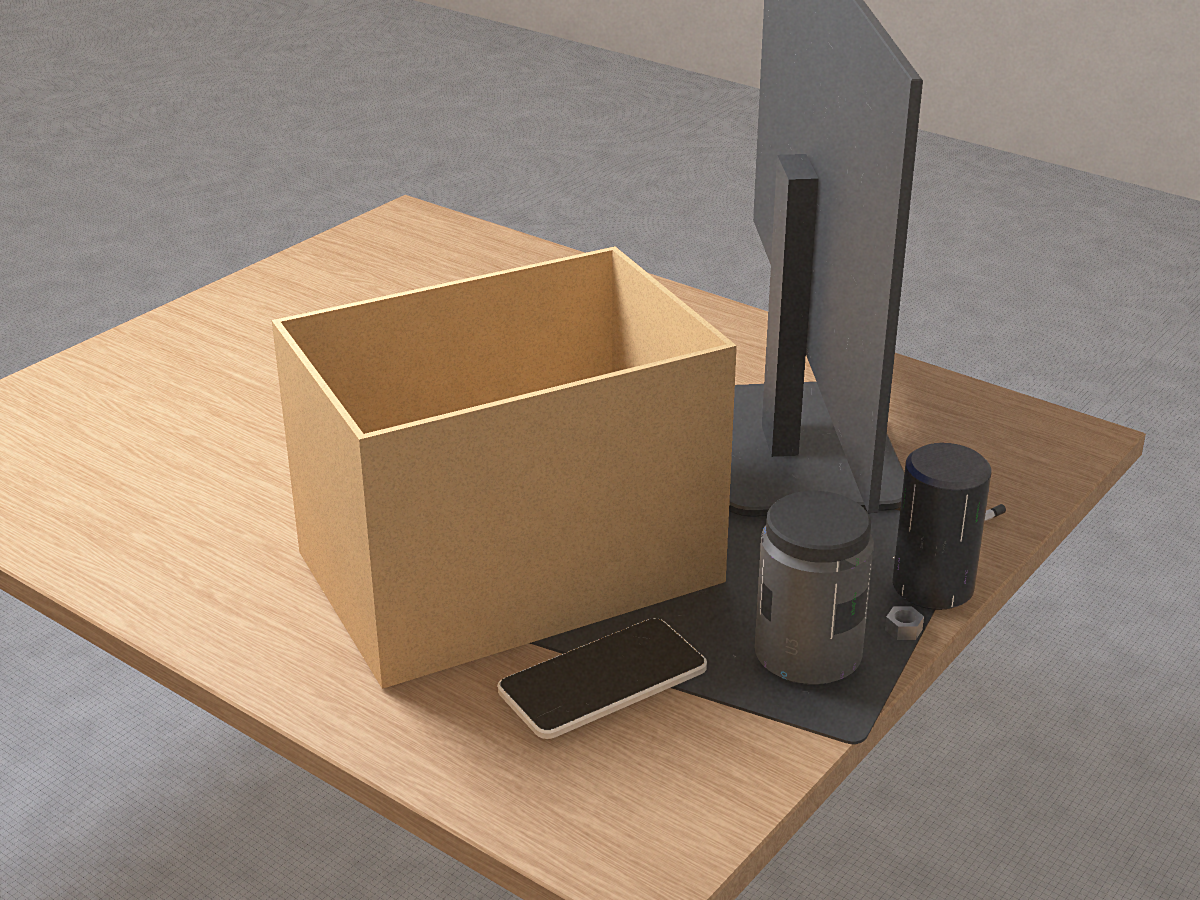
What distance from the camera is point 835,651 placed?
1224mm

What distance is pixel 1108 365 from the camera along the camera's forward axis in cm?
318.9

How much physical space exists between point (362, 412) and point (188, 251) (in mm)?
2438

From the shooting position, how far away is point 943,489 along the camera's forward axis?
1261 millimetres

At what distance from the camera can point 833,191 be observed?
131.6 cm

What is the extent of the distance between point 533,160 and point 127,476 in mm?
2712

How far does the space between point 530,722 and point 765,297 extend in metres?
2.337

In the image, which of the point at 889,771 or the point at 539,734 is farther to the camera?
the point at 889,771

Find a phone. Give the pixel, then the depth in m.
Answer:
[601,677], 1.240 m

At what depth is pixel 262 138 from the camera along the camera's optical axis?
423.0 centimetres

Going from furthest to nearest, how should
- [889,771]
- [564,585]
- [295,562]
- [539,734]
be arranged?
[889,771] > [295,562] > [564,585] > [539,734]

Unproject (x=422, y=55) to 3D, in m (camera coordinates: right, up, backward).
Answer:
(-0.516, 1.147, -4.793)

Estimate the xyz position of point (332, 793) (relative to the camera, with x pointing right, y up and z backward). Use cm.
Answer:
(-35.5, -45.6, -218.9)

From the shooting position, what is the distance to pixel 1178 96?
3801 millimetres

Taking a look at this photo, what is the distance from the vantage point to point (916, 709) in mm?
2330

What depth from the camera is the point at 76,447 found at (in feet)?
5.071

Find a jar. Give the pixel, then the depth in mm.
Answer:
[813,587], 1190 mm

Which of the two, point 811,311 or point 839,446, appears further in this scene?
point 839,446

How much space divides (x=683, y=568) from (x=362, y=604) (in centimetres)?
26.3
